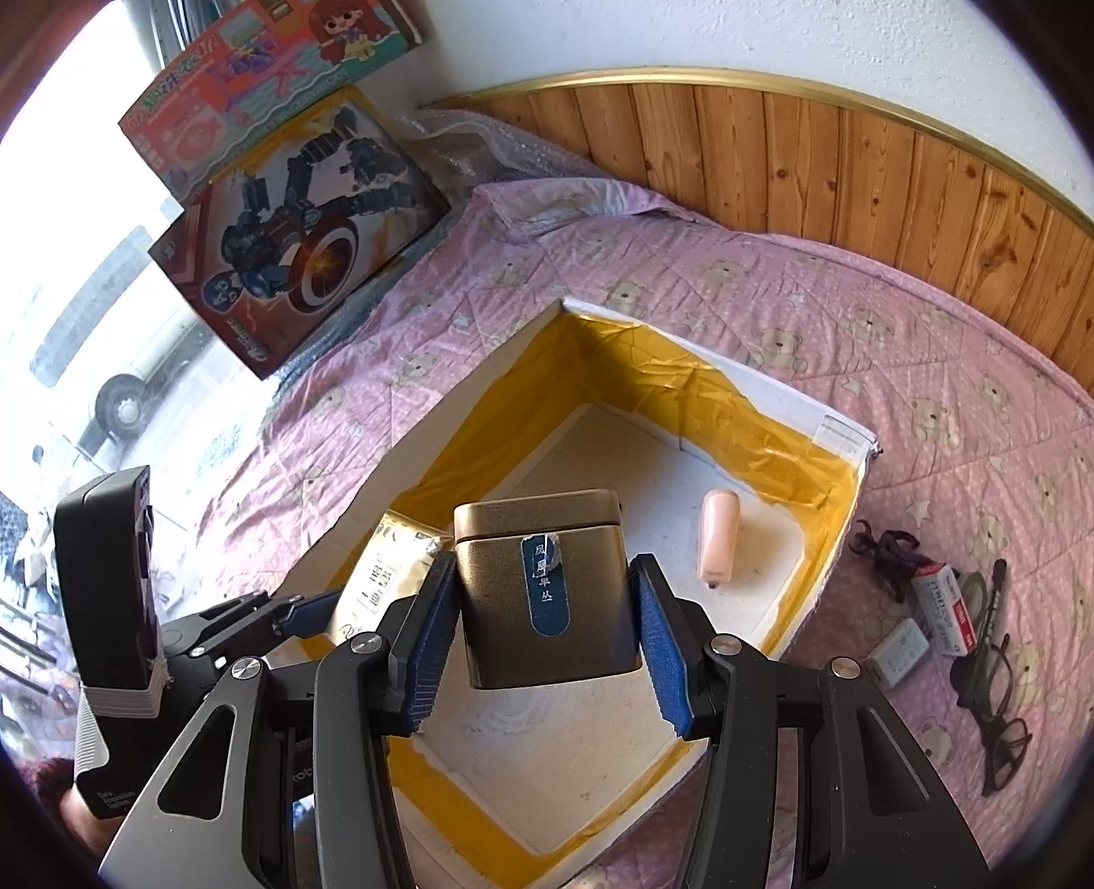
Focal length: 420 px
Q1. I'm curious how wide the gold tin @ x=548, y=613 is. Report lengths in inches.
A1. 1.7 inches

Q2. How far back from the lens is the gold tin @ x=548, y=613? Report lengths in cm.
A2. Roughly 10.3 centimetres from the viewpoint.

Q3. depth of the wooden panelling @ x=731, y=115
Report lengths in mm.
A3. It's about 347 millimetres away.

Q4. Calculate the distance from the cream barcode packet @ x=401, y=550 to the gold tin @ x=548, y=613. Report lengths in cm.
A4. Close to 9.6 centimetres.

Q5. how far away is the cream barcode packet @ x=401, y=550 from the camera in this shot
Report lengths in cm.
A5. 17.5 centimetres, roughly.

